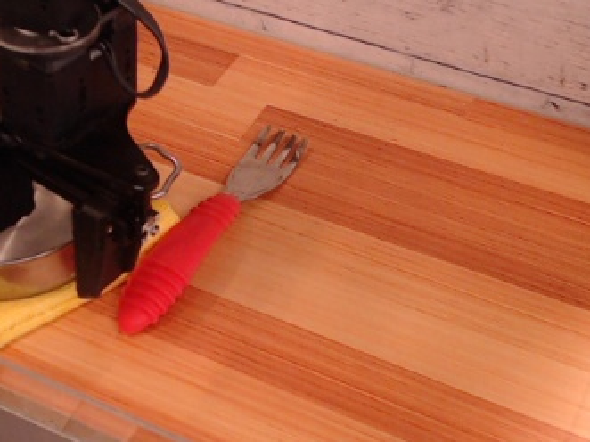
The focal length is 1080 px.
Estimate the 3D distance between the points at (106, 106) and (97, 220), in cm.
4.4
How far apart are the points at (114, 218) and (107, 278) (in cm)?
4.2
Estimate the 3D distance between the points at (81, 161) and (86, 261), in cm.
4.3
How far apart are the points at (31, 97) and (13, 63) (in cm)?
1.3
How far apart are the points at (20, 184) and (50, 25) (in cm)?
10.9
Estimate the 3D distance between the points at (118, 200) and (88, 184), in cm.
1.9
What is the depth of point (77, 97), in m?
0.381
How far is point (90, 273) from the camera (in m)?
0.408
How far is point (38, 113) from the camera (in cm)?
37.7
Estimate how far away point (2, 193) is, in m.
0.438
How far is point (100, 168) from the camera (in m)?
0.379
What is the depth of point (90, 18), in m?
0.367
